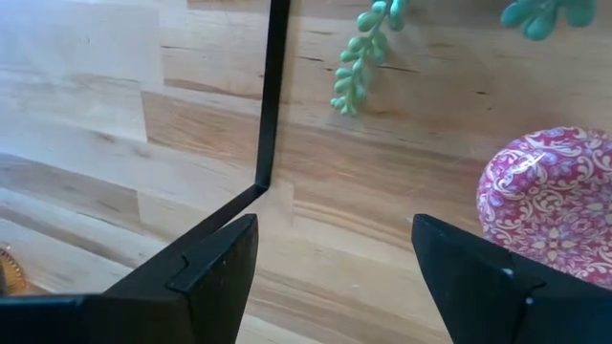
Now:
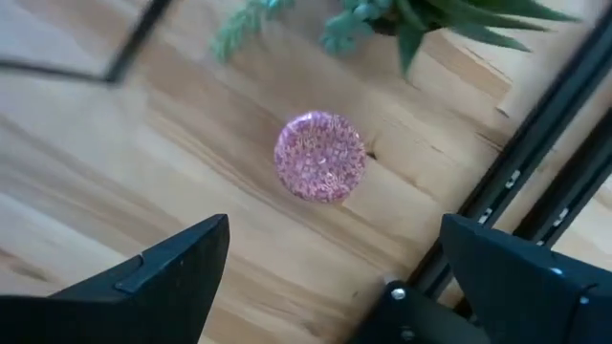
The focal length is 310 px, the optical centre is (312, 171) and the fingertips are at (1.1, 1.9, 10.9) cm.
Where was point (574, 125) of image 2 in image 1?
out of view
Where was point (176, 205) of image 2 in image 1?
[370, 293]
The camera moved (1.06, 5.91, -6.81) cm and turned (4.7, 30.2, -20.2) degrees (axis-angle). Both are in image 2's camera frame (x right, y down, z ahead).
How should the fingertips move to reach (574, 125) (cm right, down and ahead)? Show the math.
In image 1: out of view, so can't triangulate
Depth by eye ≈ 25.1 cm
Right of the camera ≈ 21.5 cm
Down from the camera ≈ -3.8 cm
From the fingertips = (right, down, depth) - fingertips = (21.5, -3.8, 25.1) - (1.1, 1.9, 10.9) = (20.4, -5.7, 14.2) cm
Between the fingers? no
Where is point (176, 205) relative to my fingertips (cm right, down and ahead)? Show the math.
In image 1: (370, 293)
Lens distortion: small
Without the rotation = (370, 293) rotated by (-4.7, -30.2, 20.2) degrees = (145, 318)
Parallax in y = 318 - 205 = 113 px
Pixels from centre = 318 - 171 = 147 px
Depth = (focal length * move down - pixels from centre * move ahead) / parallax = (310 * 5.91 - 147 * (-6.81)) / 113 = (1832.1 - (-1001.07)) / 113 = 2833.17 / 113 = 25.1 cm
Right of the camera = (x - centre x) * depth / focal length = (176 - 312) * 25.1 / 310 = -11.0 cm
Down from the camera = (y - centre y) * depth / focal length = (205 - 171) * 25.1 / 310 = 2.8 cm
From the fingertips = (right, down, depth) - fingertips = (-11.0, 2.8, 25.1) - (1.1, 1.9, 10.9) = (-12.1, 0.9, 14.2) cm
Between the fingers? no
